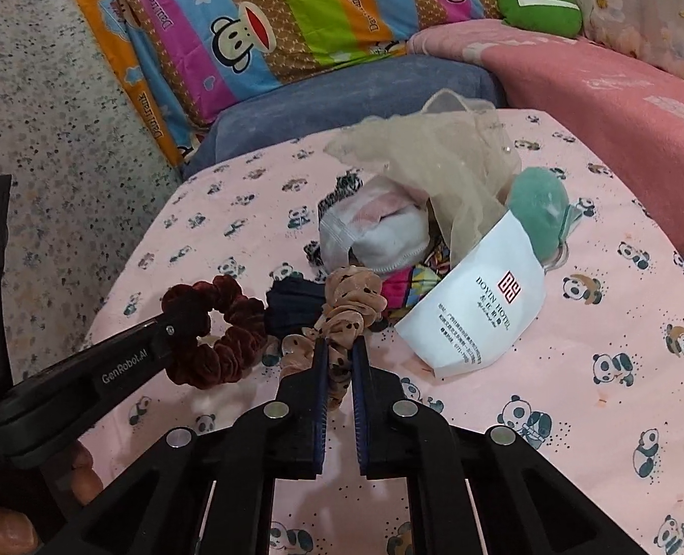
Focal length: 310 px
point (72, 296) camera depth = 36.9 cm
point (121, 353) depth from viewpoint = 9.3 cm
more distant: point (83, 301) or point (539, 266) = point (83, 301)
